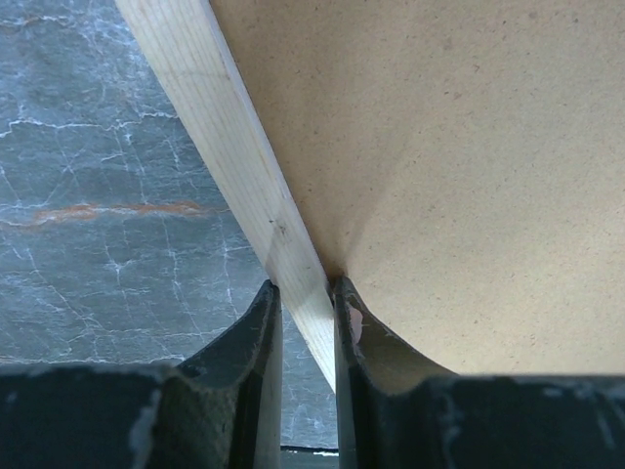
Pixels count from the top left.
Please tell me whether pixel (208, 187) or pixel (563, 57) is farther from the camera. pixel (208, 187)
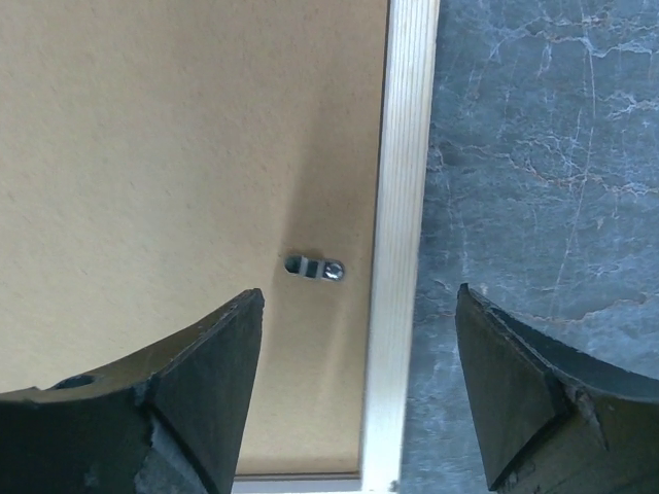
Please tell me whether pixel (23, 204) or pixel (167, 368) is farther from the camera. pixel (23, 204)
